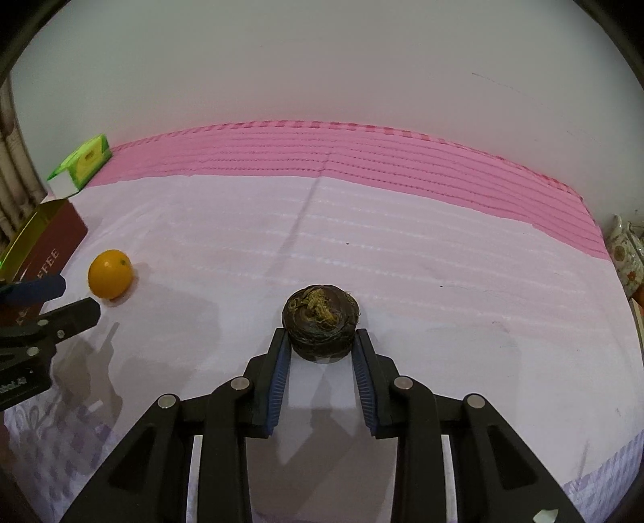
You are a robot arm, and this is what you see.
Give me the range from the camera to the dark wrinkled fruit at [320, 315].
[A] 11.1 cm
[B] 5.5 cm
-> A
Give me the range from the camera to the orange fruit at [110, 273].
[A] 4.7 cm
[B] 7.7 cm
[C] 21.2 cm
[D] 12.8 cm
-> D
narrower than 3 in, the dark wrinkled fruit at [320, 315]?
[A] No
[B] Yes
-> B
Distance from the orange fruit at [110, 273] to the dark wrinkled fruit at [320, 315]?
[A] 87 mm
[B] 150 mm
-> B
